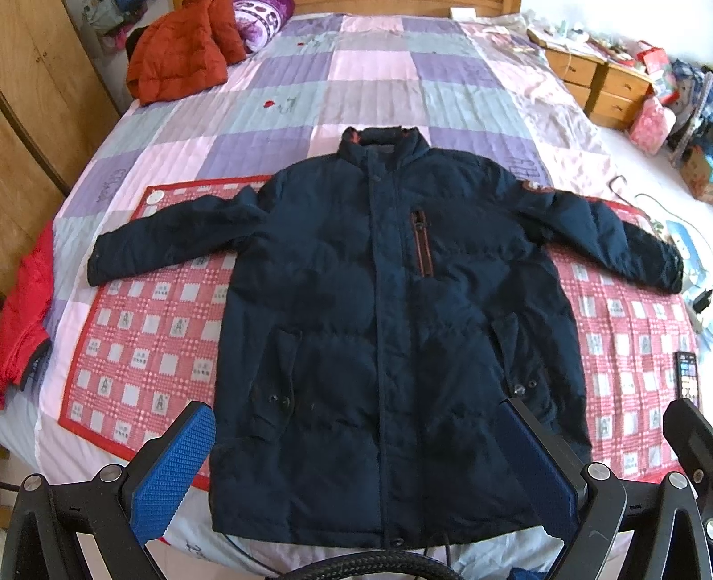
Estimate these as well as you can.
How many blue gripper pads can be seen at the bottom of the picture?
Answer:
There are two blue gripper pads.
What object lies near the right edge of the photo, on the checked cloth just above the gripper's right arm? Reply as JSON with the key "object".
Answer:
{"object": "mobile phone"}
Guess how far the point at (141, 224) is from the lens. Round it.
Answer:
57 cm
how far apart the large navy padded jacket at (383, 321) and the point at (538, 154)
Round it.
Answer:
66 cm
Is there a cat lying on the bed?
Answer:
No, there is no cat on the bed.
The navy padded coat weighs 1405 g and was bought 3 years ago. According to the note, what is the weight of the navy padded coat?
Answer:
1405 g
I wonder if the point at (114, 201) is further away from the camera than the point at (280, 416). Return a boolean.
Answer:
True
